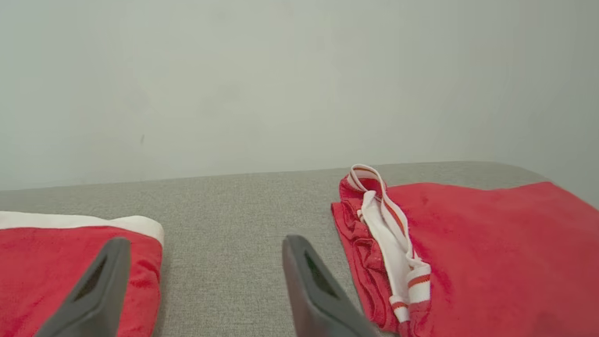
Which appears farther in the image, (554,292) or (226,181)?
(226,181)

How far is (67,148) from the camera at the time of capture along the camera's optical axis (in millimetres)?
588

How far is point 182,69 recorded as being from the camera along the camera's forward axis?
581 millimetres

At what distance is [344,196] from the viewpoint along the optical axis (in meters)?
0.36

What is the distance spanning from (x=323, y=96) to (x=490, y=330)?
460mm

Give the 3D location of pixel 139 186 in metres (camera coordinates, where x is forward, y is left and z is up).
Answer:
(0.425, 0.186, -0.018)

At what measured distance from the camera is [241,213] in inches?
14.16

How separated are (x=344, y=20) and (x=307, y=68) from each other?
7.7 cm

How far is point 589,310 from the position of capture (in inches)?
9.54

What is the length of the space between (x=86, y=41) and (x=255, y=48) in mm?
247

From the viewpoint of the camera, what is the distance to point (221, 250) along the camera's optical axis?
0.979 feet

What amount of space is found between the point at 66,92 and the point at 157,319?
0.48 m

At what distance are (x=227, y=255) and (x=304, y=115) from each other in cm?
37.8

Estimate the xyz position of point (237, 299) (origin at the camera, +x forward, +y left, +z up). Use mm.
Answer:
(248, 41, -88)

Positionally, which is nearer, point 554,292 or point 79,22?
point 554,292

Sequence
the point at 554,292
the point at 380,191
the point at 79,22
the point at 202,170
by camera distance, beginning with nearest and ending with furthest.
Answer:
the point at 554,292
the point at 380,191
the point at 79,22
the point at 202,170

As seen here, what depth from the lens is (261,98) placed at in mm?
615

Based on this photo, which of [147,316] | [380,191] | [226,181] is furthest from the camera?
[226,181]

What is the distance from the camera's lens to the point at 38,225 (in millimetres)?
233

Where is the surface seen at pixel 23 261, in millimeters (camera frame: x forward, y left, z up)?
(210, 176, -56)

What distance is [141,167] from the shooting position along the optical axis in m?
0.62

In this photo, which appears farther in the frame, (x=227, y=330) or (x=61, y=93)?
(x=61, y=93)

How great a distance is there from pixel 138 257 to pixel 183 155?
41.4cm
